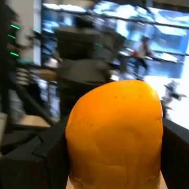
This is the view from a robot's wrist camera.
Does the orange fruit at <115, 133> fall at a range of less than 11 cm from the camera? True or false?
True
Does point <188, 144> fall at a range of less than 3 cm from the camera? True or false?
False
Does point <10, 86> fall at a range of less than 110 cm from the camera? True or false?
True
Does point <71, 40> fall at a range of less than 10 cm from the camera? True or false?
False
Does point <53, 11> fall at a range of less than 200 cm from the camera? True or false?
False
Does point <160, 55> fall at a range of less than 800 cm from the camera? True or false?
True
